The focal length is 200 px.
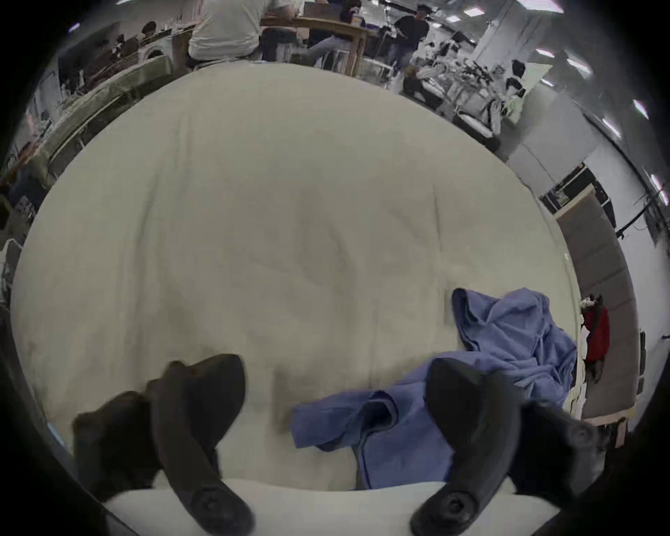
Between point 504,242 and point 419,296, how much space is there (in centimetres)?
26.9

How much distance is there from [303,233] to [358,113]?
346 mm

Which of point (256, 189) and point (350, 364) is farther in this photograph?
point (256, 189)

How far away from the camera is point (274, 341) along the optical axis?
0.457 ft

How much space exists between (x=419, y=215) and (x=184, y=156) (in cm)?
32.8

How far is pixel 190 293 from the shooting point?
0.440ft

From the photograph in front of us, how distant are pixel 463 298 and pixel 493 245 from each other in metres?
0.159

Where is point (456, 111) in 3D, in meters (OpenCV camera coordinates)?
(1.633, -2.119, 1.784)

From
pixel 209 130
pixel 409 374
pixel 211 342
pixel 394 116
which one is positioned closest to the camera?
pixel 211 342

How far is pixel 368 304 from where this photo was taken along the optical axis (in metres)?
0.171

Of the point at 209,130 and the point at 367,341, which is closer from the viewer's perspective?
the point at 367,341

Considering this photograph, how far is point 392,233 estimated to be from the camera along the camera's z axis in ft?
0.695

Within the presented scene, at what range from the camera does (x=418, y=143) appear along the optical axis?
346 millimetres

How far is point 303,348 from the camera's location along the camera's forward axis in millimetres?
142

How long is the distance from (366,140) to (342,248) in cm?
22.7

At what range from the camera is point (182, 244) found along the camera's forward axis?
14.8cm

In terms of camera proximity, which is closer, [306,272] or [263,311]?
[263,311]

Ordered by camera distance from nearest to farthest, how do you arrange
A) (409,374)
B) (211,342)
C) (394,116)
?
(211,342), (409,374), (394,116)

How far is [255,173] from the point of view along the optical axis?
7.90 inches

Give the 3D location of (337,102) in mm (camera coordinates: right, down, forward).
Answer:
(4, -373, 345)

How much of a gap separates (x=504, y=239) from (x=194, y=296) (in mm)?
478

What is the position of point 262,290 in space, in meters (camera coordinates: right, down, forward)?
(-0.059, 0.017, 0.153)

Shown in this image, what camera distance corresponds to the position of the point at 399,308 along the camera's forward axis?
0.581ft
